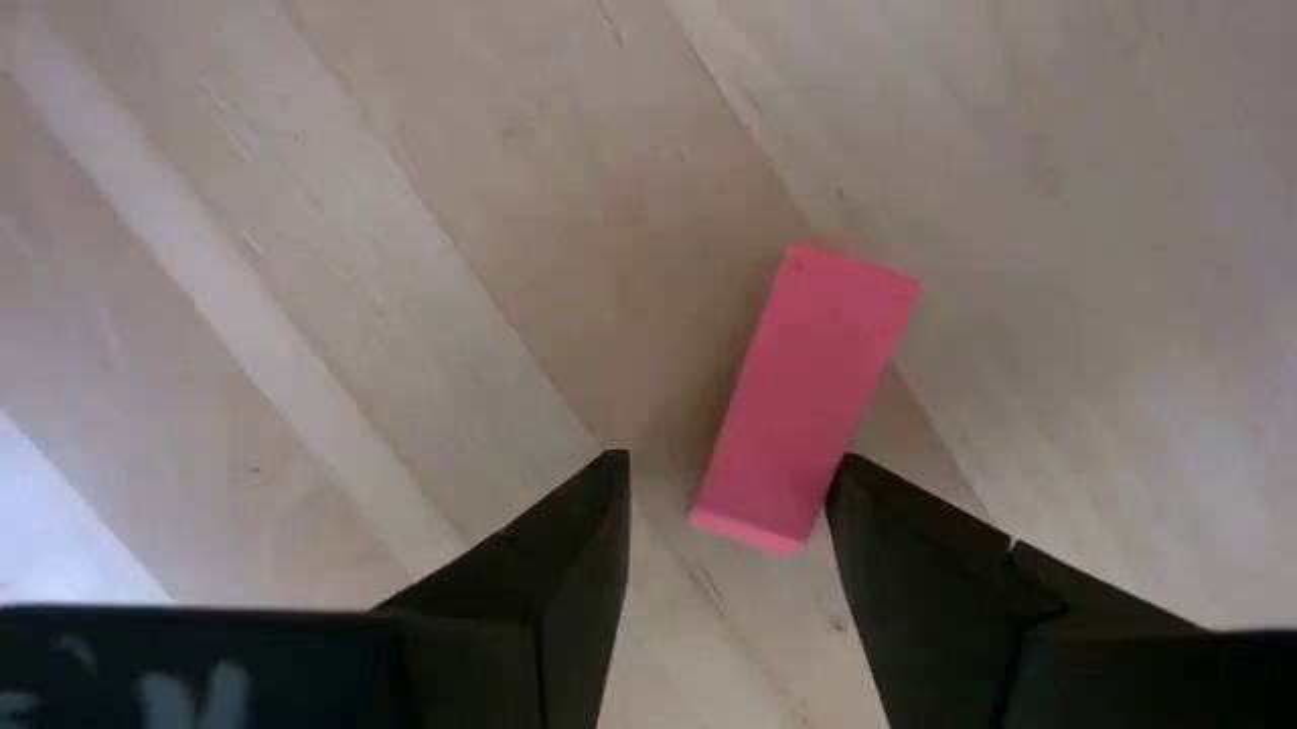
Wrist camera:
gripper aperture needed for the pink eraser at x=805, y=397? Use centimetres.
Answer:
Somewhere near 1.8 centimetres.
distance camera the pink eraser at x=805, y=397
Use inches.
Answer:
Around 3.7 inches.
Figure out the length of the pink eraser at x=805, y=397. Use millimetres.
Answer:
Probably 46 millimetres.
